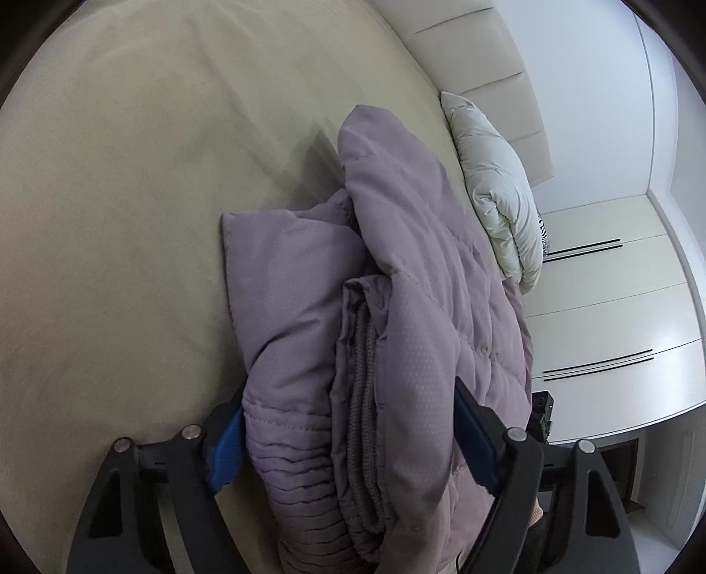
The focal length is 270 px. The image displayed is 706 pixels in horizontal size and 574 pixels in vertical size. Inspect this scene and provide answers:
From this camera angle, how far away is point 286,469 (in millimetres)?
80

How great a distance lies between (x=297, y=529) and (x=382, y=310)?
92 millimetres

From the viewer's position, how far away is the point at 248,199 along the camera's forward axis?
0.379 ft

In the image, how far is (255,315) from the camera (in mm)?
91

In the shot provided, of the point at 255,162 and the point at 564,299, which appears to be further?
the point at 564,299

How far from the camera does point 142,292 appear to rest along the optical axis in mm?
73

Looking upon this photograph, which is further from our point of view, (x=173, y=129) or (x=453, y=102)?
(x=453, y=102)

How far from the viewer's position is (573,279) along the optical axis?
1699mm

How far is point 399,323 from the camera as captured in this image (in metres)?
0.086

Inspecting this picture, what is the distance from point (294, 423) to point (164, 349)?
0.053 metres

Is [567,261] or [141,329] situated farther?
[567,261]

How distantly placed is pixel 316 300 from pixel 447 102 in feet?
5.008

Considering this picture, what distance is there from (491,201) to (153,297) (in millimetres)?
1011

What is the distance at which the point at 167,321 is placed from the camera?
0.263ft

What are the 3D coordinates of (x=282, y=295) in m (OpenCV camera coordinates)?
(-0.025, -0.004, 0.095)

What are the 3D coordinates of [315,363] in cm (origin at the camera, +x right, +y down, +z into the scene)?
(-1.3, 2.0, 9.4)

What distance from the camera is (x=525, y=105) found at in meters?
1.052

